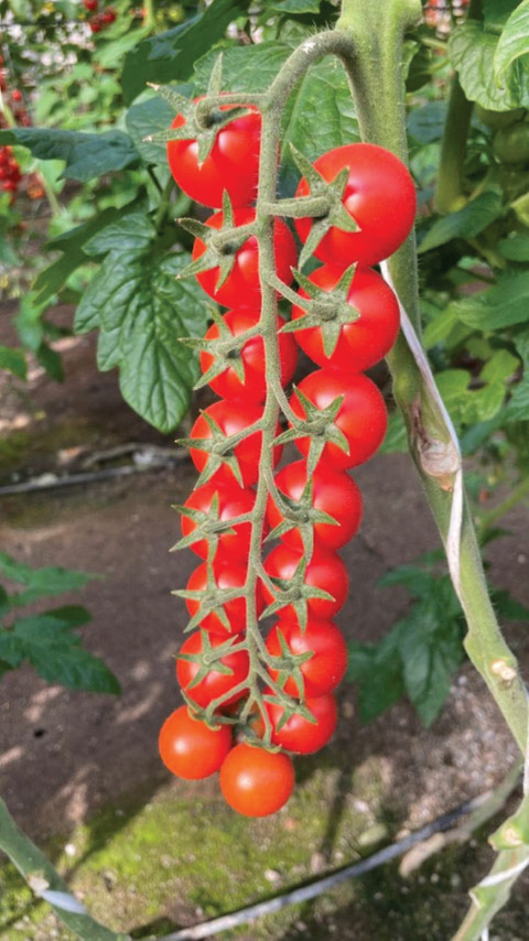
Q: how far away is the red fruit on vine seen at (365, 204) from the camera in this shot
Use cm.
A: 31.2
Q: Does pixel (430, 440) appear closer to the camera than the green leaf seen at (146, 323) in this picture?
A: yes
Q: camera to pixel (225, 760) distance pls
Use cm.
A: 41.1
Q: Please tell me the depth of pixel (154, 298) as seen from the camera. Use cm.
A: 51.0
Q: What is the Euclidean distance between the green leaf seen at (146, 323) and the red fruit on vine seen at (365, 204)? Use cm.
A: 20.9
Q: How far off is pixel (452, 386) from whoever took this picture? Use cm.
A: 58.7
